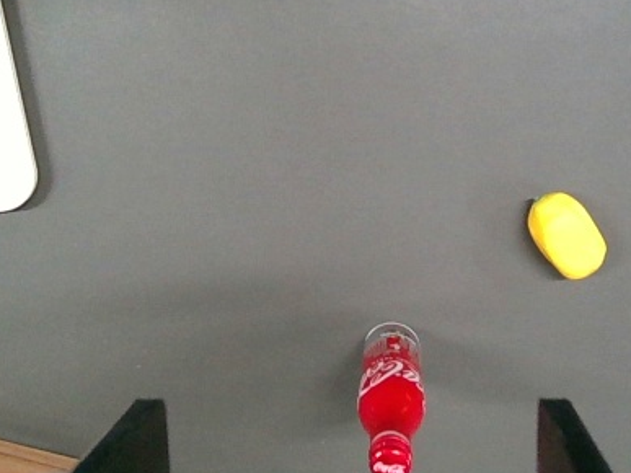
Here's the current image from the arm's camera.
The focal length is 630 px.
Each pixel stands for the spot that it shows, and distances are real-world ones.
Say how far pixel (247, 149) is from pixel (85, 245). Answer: roughly 6.8 inches
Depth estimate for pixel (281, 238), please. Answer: roughly 22.8 inches
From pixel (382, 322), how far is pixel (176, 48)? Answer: roughly 12.0 inches
